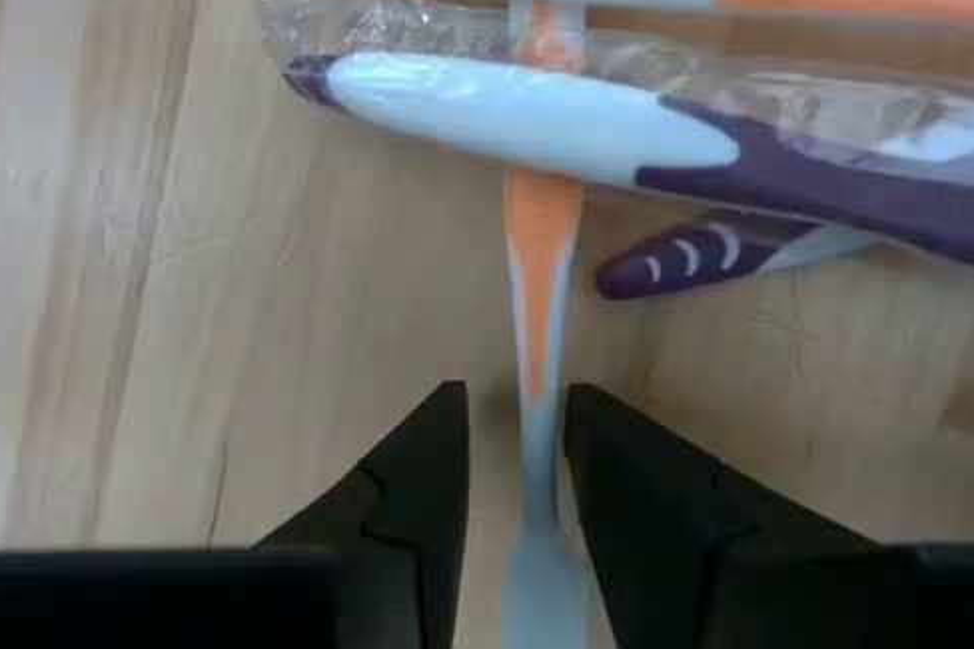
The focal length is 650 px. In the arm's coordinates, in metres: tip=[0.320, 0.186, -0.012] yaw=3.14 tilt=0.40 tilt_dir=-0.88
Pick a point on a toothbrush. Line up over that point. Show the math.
Toothbrush: at (613, 134)
Spot straight below the gripper: (527, 410)
Error right in the image: about 0.015 m
Error up in the image: about 0.041 m
Image right, in the arm's axes = (cos(yaw), sin(yaw)) = (cos(3.14), sin(3.14)) = (-1.000, 0.002)
Image up, in the arm's axes = (-sin(yaw), cos(yaw)) = (-0.002, -1.000)
Move = error right * image right + error up * image up = 0.015 * (-1.000, 0.002) + 0.041 * (-0.002, -1.000) = (-0.015, -0.041) m
Target = tip + move = (0.320, 0.186) + (-0.015, -0.041) = (0.305, 0.145) m
Distance to move = sqrt((-0.015)^2 + (-0.041)^2) = 0.044 m
Already lined up (within 0.02 m)? 0.044 >= 0.02, so no
